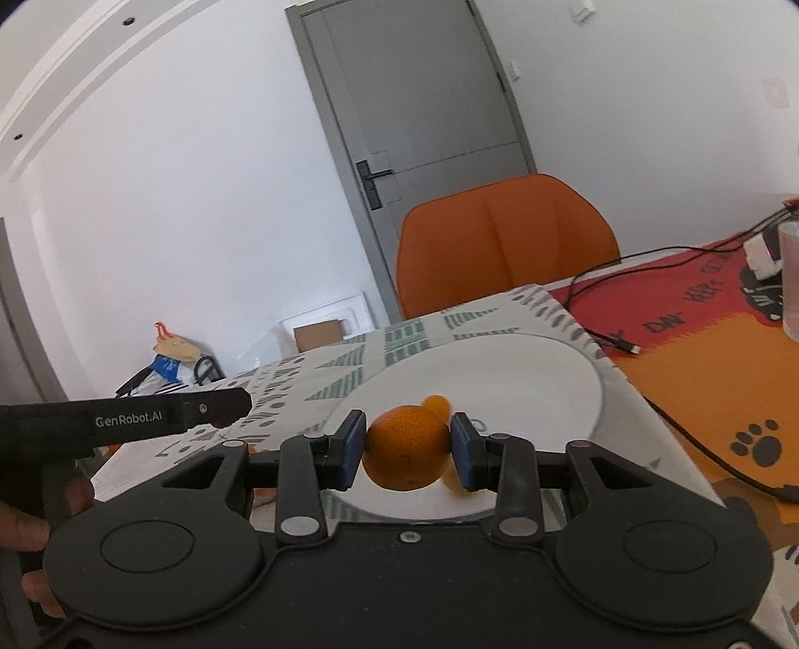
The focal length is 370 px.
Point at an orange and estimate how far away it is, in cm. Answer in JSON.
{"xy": [406, 448], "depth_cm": 11.7}
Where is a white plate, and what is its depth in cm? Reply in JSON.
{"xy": [549, 379], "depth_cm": 26.6}
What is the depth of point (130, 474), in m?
0.355
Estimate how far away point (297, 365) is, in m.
0.536
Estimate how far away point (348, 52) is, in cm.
136.3
